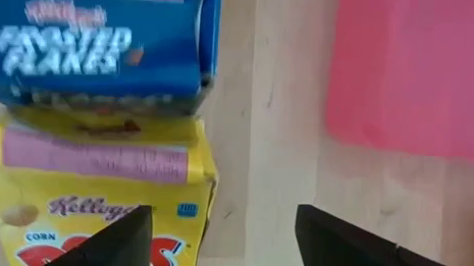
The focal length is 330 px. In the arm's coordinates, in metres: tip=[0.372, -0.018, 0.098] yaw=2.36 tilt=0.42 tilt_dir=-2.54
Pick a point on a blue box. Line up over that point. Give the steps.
Blue box: pixel (71, 43)
Spot straight below the gripper: (220, 216)
Error right in the image ~ -0.042 m
Error up in the image ~ 0.047 m
Image right, in the arm's axes = (cos(yaw), sin(yaw)) = (cos(2.36), sin(2.36)) = (-0.710, 0.704)
Image up, in the arm's axes = (-sin(yaw), cos(yaw)) = (-0.704, -0.710)
Move = error right * image right + error up * image up = -0.042 * (-0.710, 0.704) + 0.047 * (-0.704, -0.710) = (-0.003, -0.063) m
Goal = tip + move = (0.372, -0.018) + (-0.003, -0.063) = (0.369, -0.081) m
Length of the move = sqrt((-0.003)**2 + (-0.063)**2) = 0.063 m
Already lined up (within 0.02 m)? 0.063 >= 0.02, so no
